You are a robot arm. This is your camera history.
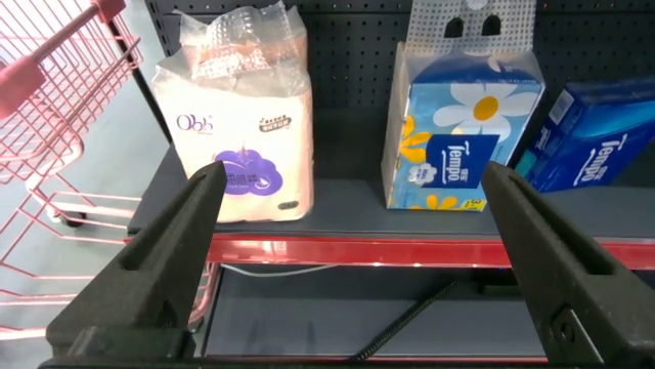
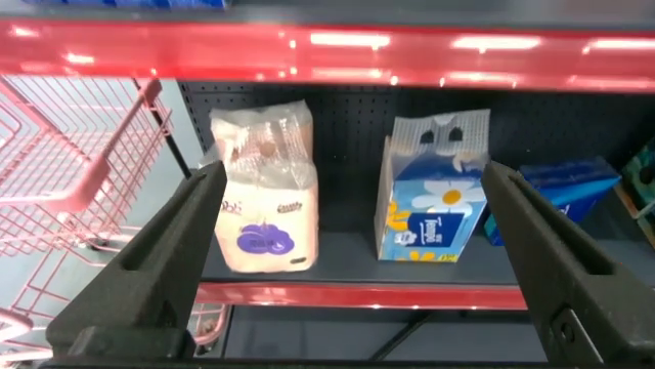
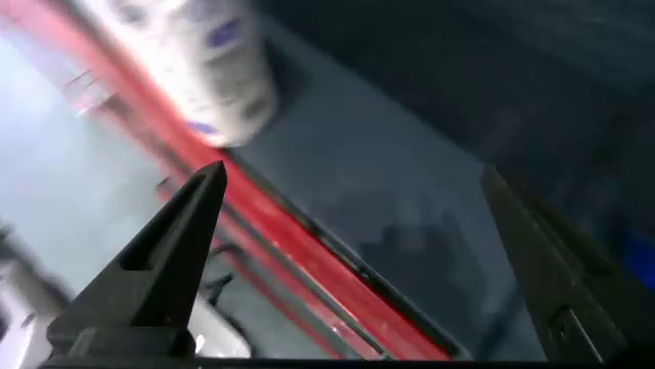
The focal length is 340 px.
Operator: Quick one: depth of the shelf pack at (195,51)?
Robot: about 18.7 centimetres
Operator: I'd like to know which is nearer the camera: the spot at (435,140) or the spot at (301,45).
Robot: the spot at (435,140)
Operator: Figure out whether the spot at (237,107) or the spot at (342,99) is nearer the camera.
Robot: the spot at (237,107)
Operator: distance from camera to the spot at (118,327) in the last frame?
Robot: about 6.5 centimetres
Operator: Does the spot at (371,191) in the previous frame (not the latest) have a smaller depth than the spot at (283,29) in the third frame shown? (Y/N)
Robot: N
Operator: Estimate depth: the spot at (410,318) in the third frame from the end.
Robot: about 73.5 centimetres
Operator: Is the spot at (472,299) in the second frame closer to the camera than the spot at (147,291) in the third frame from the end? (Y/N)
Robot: N
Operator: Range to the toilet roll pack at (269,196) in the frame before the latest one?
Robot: about 42.9 centimetres
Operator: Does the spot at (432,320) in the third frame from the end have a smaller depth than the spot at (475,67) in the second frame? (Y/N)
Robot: N
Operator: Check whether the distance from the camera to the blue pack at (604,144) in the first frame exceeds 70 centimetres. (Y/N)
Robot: N
